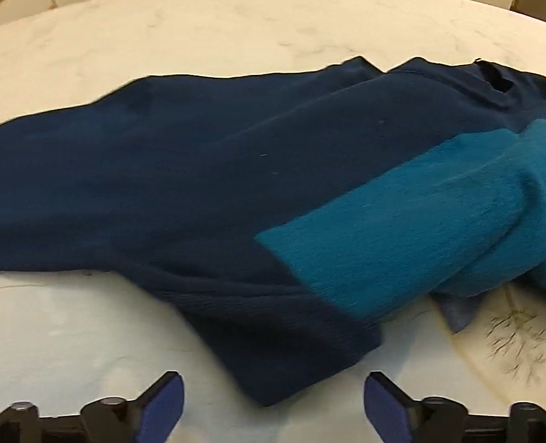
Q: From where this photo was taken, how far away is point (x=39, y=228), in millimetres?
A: 207 millimetres.
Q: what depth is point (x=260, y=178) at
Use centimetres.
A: 22.3 centimetres.
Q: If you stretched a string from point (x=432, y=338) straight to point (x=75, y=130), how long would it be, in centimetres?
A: 25.7 centimetres.
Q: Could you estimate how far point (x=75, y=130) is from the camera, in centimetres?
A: 26.0 centimetres.
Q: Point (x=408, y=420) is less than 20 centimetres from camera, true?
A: Yep.
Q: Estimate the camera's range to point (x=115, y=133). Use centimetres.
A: 25.6 centimetres.
